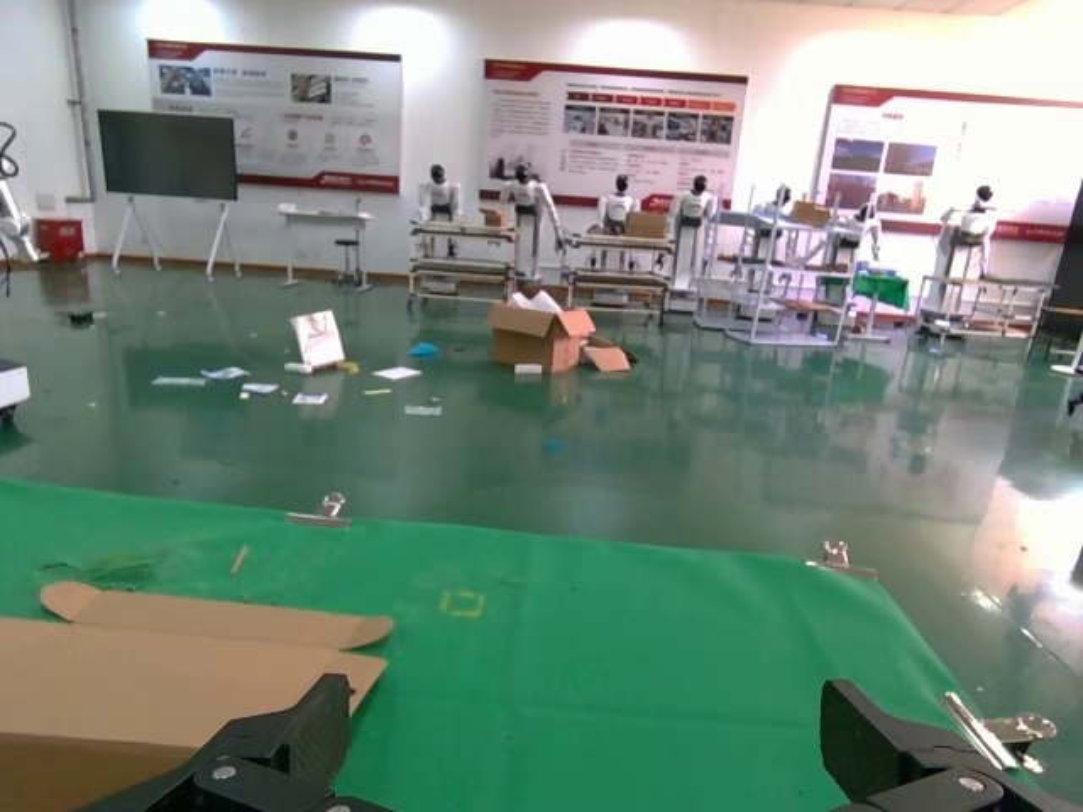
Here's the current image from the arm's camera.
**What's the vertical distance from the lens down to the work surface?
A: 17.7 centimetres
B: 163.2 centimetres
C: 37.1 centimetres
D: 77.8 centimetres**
C

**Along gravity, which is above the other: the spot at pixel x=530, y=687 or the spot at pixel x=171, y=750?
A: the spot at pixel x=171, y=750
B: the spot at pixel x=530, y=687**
A

